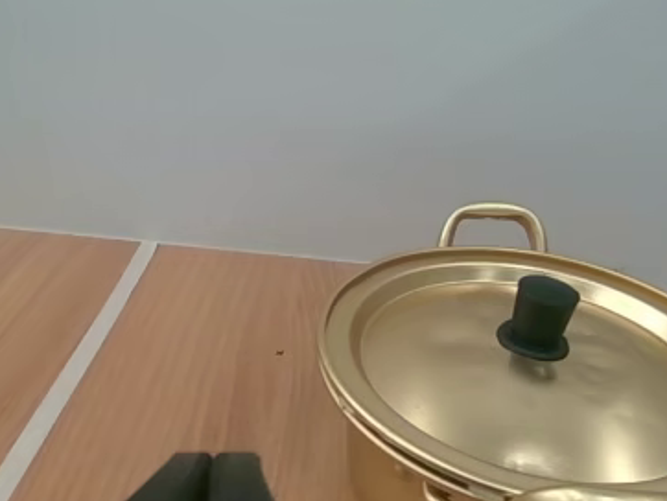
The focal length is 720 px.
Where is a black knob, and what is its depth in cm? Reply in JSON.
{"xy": [546, 301], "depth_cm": 26.1}
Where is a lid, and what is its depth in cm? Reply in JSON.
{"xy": [522, 371], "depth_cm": 26.3}
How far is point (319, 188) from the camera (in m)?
0.472
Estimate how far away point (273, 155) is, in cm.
46.4
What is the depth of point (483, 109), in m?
0.434
